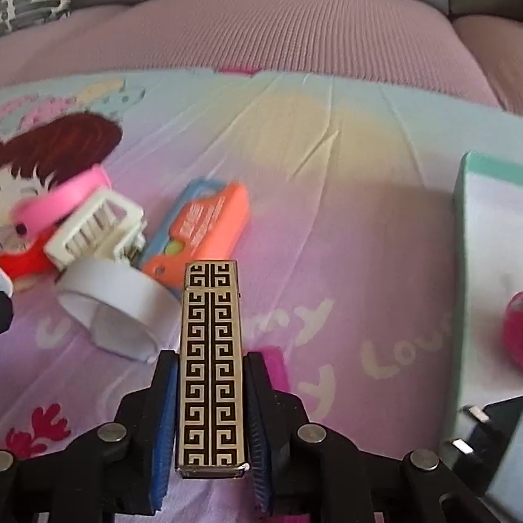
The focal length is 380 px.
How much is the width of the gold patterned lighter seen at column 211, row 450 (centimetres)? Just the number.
1.8
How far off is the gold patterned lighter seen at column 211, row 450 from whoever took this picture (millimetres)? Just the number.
91
